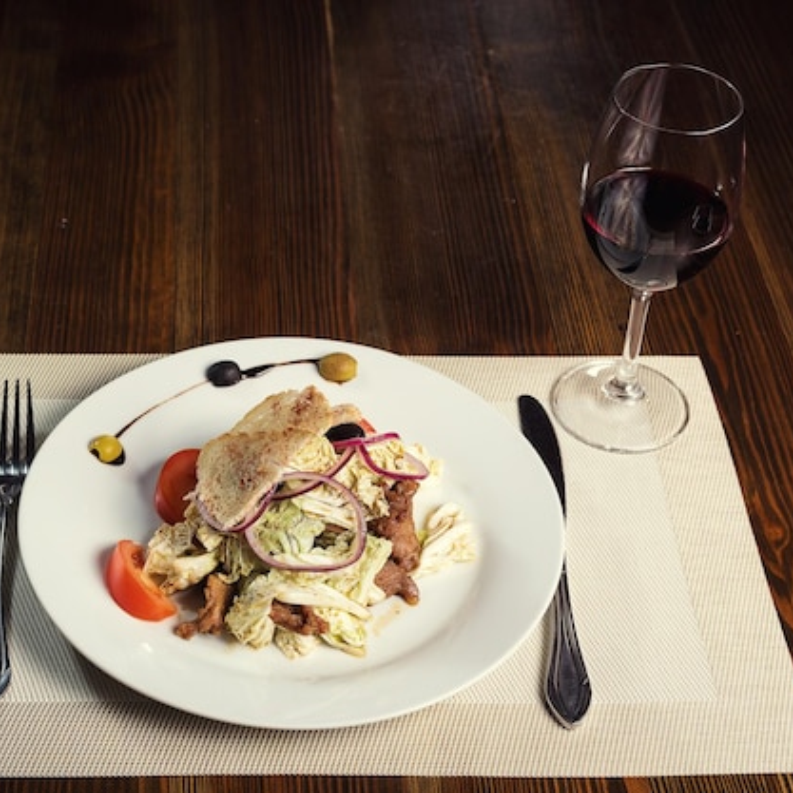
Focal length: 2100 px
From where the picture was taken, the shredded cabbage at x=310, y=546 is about 998 millimeters away.
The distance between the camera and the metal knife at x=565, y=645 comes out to 1029 millimeters.
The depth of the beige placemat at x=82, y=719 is 1000 millimeters.
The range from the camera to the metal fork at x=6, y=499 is 1086 millimeters.
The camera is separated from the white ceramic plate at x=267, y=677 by 975 millimeters.
